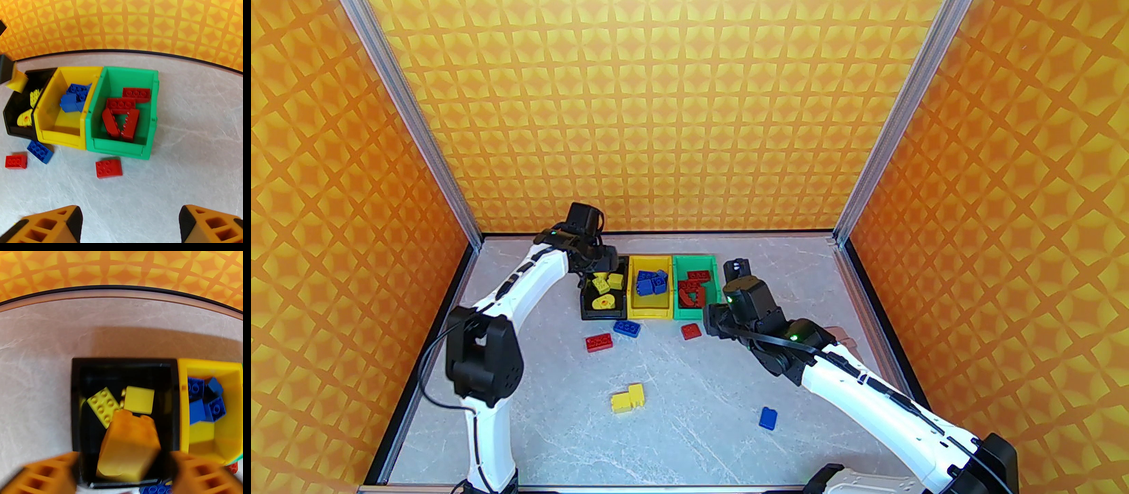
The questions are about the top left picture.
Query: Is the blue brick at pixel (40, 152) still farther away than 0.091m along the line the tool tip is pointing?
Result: yes
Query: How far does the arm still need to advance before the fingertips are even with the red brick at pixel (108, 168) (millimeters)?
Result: That'd be 170mm.
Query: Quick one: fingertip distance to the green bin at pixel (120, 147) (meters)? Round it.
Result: It measures 0.20m.
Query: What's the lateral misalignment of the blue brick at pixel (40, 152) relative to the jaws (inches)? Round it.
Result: Estimate: 8in left.
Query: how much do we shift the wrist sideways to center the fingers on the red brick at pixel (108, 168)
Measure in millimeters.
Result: Just about 34mm left.
